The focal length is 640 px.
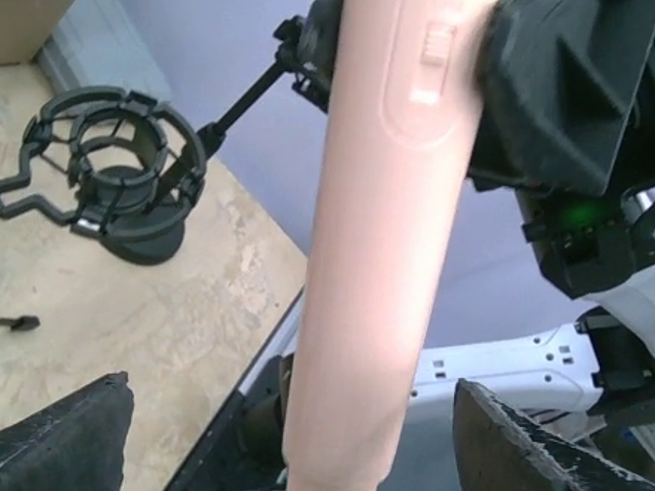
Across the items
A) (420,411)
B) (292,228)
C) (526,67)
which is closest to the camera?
(526,67)

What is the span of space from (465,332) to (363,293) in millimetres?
716

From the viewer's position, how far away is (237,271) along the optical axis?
0.719 m

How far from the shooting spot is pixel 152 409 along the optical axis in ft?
1.821

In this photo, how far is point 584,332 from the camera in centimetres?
49.1

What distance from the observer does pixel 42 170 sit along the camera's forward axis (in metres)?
0.602

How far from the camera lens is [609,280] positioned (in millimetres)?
331

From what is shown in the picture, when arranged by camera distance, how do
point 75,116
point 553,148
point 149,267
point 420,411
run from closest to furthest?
point 553,148
point 75,116
point 420,411
point 149,267

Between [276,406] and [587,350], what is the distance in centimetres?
26.2

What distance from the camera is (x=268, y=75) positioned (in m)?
0.523

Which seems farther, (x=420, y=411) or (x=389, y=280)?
(x=420, y=411)

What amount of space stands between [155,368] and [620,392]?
1.291 ft

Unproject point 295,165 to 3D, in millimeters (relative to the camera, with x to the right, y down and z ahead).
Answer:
(-40, -98, 808)

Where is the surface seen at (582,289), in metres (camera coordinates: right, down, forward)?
(0.134, 0.023, 0.335)

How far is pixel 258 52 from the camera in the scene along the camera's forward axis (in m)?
0.759

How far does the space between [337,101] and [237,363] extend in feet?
1.785

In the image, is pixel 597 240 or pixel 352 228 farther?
pixel 597 240

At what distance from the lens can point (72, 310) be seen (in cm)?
54.9

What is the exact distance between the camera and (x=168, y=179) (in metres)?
0.385

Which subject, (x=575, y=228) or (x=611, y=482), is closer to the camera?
(x=611, y=482)

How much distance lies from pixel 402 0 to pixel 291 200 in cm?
70.7

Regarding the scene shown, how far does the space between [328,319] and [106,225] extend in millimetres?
228

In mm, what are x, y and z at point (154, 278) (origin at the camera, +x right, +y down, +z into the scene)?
(-172, 34, 631)
